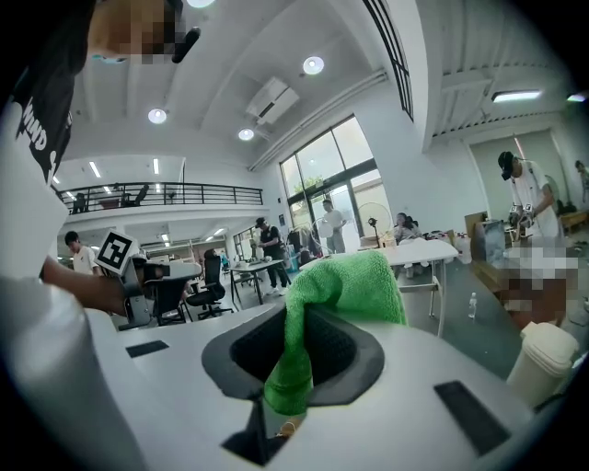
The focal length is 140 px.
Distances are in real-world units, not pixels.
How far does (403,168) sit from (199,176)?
21.521 ft

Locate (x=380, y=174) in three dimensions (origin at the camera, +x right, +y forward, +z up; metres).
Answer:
(2.246, 3.162, 1.602)

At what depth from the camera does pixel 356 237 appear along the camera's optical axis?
4048 mm

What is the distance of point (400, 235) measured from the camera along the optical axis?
2.26 m

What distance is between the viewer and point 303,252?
16.349ft

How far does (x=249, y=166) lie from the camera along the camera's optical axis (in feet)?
19.11

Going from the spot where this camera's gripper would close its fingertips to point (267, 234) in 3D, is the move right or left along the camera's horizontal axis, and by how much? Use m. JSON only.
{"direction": "left", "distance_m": 0.542}

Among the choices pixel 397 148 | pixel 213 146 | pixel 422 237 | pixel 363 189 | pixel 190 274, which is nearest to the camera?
pixel 190 274

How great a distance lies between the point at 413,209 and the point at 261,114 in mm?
4686

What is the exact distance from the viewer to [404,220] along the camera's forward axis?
238.4 centimetres

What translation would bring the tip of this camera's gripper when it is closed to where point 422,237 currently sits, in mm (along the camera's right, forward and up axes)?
(2277, 1855, 2)

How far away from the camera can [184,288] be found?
244 millimetres

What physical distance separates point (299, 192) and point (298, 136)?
2098 mm

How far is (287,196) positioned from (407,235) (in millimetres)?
4560

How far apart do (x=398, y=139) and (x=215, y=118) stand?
585.7 cm

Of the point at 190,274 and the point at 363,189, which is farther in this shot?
the point at 363,189

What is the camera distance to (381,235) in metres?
3.40

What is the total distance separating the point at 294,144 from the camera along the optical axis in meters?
4.74

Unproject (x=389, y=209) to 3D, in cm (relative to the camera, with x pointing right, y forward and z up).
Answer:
(246.4, 319.4, 67.1)

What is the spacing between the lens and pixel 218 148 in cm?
478.4

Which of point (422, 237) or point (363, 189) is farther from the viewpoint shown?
point (363, 189)

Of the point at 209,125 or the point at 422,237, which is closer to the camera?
the point at 422,237

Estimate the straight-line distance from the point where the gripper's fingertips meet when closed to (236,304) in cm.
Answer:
305.9

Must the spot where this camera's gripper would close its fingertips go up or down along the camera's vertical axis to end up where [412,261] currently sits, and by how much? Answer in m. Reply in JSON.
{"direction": "down", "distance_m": 0.103}

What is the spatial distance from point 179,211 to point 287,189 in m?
4.10

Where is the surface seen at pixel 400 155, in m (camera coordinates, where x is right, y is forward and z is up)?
(2.630, 2.690, 1.999)

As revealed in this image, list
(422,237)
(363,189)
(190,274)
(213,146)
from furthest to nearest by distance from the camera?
(213,146), (363,189), (422,237), (190,274)
